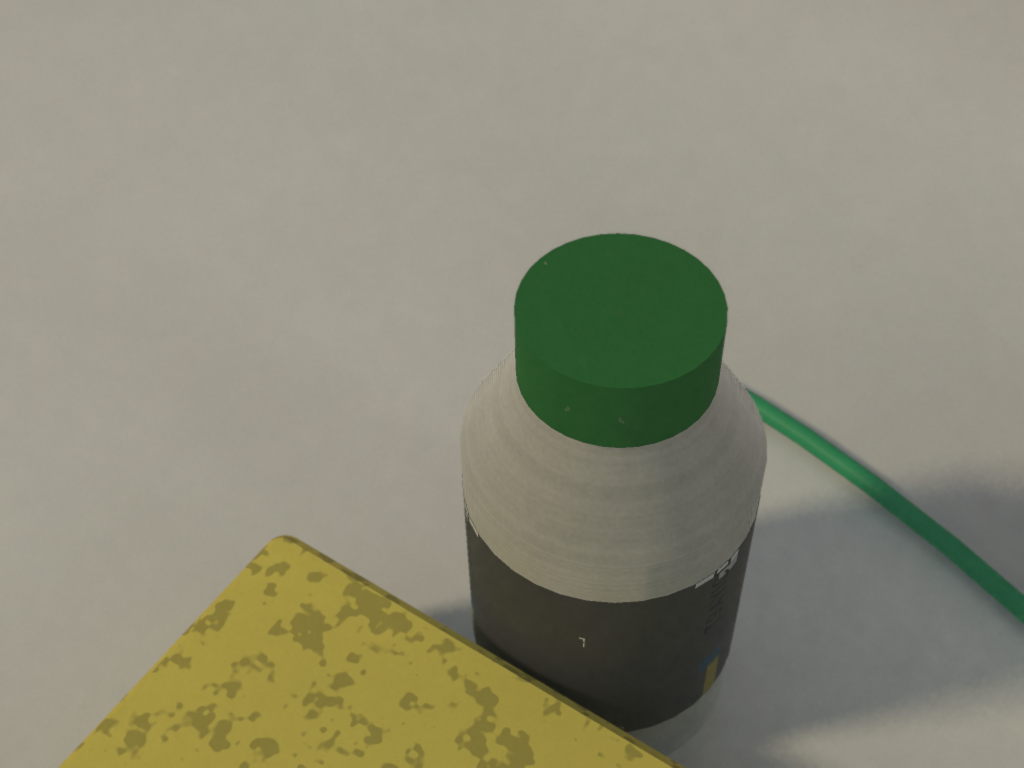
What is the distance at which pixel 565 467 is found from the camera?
20.3cm

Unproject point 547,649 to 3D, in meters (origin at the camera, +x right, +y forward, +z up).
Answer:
(0.006, 0.229, -0.043)

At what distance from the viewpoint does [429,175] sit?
0.364 meters

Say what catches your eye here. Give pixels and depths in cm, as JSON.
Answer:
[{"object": "bottle", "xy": [614, 486], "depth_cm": 20.2}]

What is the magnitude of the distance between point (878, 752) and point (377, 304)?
151 mm

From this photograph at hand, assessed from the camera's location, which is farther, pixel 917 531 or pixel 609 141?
pixel 609 141

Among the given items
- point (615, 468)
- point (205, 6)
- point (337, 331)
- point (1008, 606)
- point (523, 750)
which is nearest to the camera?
point (615, 468)

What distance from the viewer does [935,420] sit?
1.012ft

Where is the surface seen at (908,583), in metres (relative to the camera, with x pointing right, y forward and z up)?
(0.079, 0.282, -0.040)

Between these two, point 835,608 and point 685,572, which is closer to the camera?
point 685,572

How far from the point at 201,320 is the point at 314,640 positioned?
0.394ft

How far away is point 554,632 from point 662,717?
35 mm

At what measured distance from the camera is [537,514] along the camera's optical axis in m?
0.207

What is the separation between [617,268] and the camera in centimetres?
20.4

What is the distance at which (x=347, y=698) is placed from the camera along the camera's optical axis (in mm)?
227

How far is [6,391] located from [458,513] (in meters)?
0.109

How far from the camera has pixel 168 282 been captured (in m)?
0.340

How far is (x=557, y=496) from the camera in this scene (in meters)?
0.204
